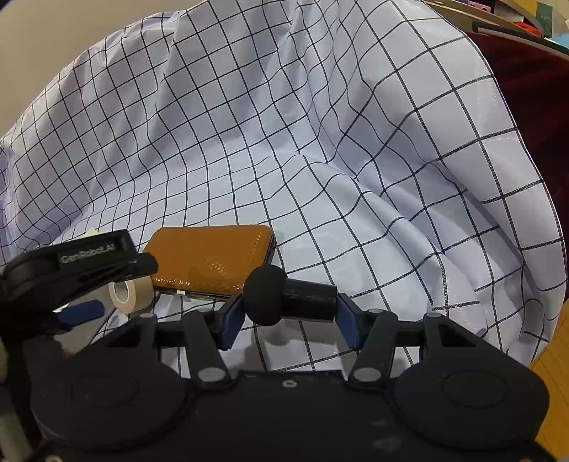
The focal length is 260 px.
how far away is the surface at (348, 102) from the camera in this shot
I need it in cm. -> 23.1 cm
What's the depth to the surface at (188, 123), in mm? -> 348 mm
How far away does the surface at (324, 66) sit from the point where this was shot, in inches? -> 10.9 in
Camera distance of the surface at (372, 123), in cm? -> 22.2 cm
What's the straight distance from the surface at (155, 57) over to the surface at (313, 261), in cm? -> 36.4 cm
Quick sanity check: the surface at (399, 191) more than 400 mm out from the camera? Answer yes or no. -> no
